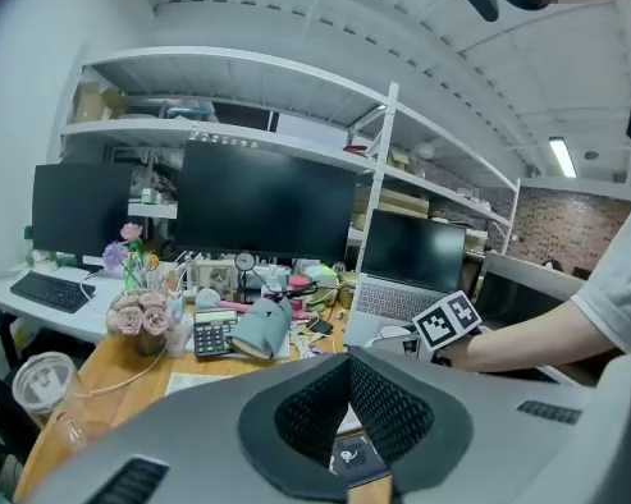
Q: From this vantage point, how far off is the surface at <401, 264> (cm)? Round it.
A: About 62 centimeters
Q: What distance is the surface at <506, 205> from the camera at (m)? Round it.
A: About 2.61 meters
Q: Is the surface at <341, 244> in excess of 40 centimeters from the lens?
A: Yes
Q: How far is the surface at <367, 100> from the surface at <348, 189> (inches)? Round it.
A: About 30 inches
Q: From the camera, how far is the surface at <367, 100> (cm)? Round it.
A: About 98 centimeters
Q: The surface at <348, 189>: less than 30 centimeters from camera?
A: No
